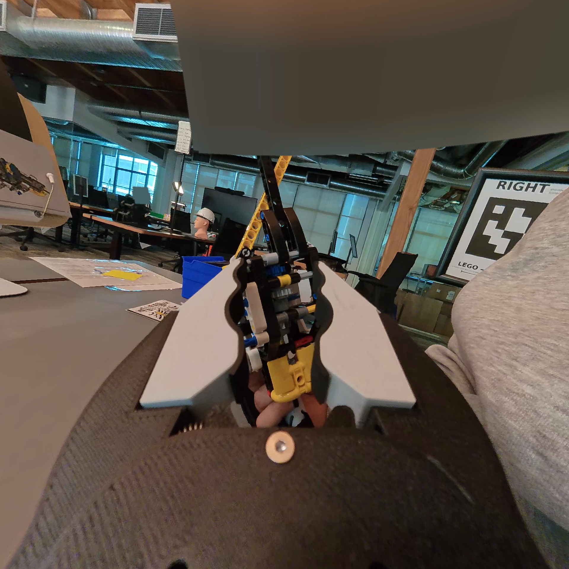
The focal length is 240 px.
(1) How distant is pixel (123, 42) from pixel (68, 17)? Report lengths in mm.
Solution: around 1640 millimetres
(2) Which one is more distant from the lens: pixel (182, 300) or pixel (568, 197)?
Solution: pixel (182, 300)
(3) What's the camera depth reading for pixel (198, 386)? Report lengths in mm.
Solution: around 66 millimetres
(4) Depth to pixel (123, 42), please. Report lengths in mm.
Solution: around 2722 millimetres
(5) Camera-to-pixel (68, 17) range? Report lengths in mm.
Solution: around 3330 millimetres
